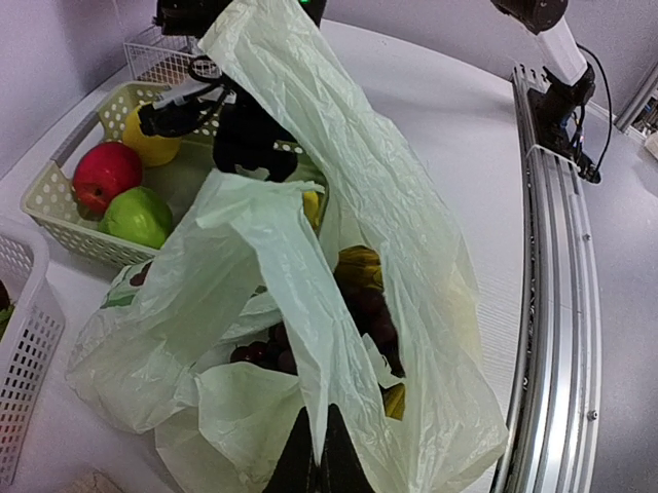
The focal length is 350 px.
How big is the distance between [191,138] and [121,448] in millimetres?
356

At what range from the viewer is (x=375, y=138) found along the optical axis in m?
0.19

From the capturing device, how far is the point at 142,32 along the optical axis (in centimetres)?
54.0

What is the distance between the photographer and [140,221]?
0.28 meters

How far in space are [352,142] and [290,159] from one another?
0.09 meters

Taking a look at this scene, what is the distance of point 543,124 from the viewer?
51.6cm

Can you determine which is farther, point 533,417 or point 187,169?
point 187,169

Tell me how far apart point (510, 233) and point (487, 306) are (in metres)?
0.12

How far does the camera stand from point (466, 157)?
0.46 meters

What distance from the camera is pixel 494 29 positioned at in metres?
0.59

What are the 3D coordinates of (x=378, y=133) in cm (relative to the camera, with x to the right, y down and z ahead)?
(3.4, -6.2, 19.4)

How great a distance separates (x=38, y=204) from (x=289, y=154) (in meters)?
0.26

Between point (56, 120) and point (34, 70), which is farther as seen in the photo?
point (56, 120)

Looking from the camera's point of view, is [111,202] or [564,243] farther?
[564,243]

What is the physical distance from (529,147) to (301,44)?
48.1 centimetres

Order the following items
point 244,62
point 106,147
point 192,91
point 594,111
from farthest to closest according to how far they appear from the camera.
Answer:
point 594,111, point 106,147, point 192,91, point 244,62

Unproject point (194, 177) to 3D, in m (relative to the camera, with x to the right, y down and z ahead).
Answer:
(-0.145, -0.074, 0.388)

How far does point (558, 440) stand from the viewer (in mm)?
248

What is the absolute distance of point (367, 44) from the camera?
0.62 m

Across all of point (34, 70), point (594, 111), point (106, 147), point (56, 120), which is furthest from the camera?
point (594, 111)

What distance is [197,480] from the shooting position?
211 millimetres

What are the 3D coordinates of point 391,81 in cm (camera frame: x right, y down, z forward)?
(12.2, -27.1, 54.7)

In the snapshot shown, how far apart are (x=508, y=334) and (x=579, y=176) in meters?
0.34
